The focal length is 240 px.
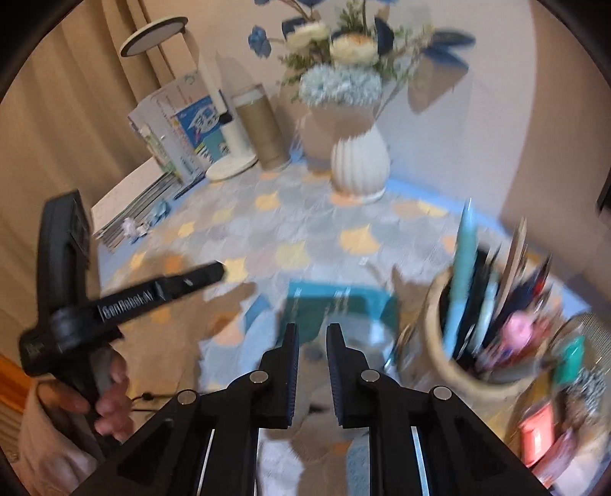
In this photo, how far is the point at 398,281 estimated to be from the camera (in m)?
0.262

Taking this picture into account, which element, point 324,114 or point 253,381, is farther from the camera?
point 324,114

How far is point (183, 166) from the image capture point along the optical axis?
541mm

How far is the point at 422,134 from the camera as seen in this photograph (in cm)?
28.1

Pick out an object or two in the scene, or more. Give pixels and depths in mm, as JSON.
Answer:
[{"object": "pen pot", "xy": [455, 369], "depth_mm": 103}, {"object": "bench", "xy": [306, 228], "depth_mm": 347}, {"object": "grey plush toy", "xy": [316, 385], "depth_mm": 219}, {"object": "teal pouch", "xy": [325, 305], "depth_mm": 268}]

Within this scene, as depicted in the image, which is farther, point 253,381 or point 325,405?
point 325,405

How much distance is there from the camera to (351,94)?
8.10 inches

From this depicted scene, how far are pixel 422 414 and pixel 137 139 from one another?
38.87 inches

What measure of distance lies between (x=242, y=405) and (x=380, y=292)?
223mm

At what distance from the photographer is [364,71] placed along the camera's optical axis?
0.613 ft

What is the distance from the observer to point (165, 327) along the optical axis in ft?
1.010

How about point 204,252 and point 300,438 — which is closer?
point 300,438

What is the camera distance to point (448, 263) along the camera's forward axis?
255mm

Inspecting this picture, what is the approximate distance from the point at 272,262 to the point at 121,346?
320 millimetres

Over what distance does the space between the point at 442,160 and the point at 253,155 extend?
43.9cm

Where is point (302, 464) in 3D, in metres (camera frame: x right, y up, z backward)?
(-0.005, -0.188, -0.172)

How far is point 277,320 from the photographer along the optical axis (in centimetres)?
27.2

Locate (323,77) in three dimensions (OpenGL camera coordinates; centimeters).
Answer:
(1.8, 22.7, -20.8)
